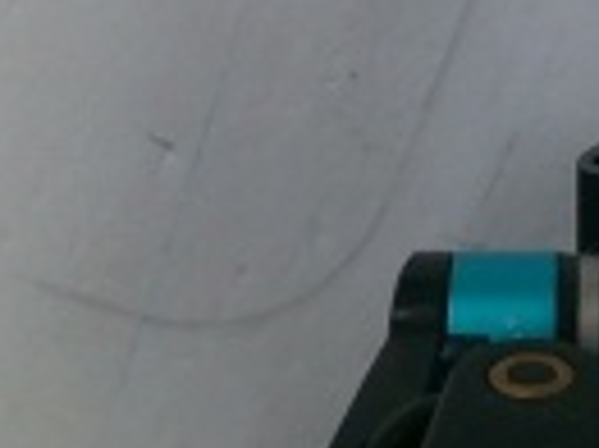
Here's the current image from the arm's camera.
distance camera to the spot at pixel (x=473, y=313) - 2.9 in
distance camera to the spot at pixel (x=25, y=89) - 5.2 in
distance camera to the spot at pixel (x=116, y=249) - 5.3 in
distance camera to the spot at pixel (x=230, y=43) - 4.9 in
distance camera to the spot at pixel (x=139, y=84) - 5.0 in
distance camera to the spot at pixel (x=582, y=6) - 4.4 in
